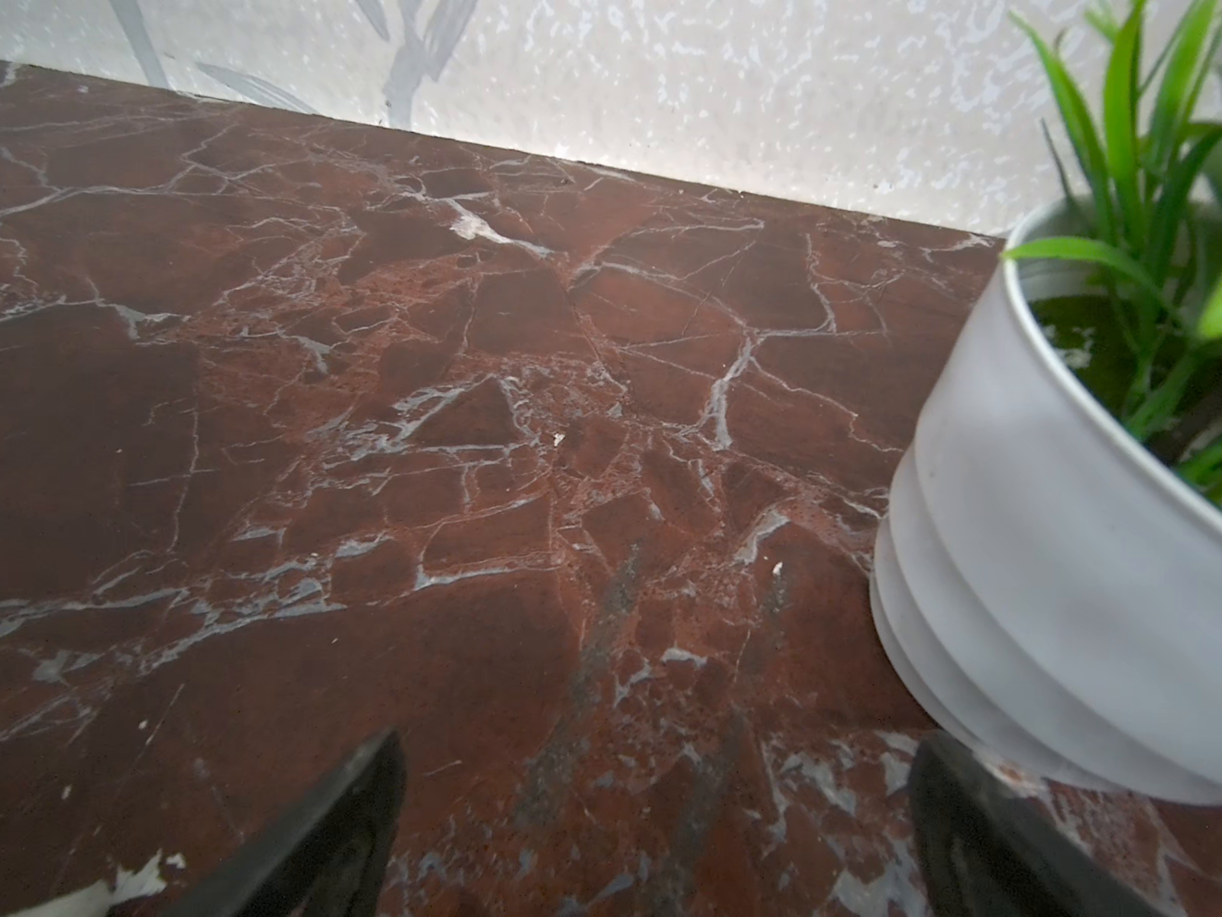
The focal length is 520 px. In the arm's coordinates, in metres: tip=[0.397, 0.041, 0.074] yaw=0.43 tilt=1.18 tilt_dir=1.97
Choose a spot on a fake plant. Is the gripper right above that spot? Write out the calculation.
Fake plant: at (1048, 556)
Going straight down, the gripper lands at: (634, 817)
Error right in the image ≈ 0.072 m
Error up in the image ≈ 0.027 m
Image right, in the arm's axes = (cos(yaw), sin(yaw)) = (cos(0.43), sin(0.43)) = (0.909, 0.417)
Image up, in the arm's axes = (-sin(yaw), cos(yaw)) = (-0.417, 0.909)
Move = error right × image right + error up × image up = 0.072 × (0.909, 0.417) + 0.027 × (-0.417, 0.909) = (0.054, 0.055) m
Target = tip + move = (0.397, 0.041) + (0.054, 0.055) = (0.451, 0.096) m
Length of the move = √(0.054² + 0.055²) = 0.077 m
Lined up (within 0.02 m)? 0.077 ≥ 0.02, so no
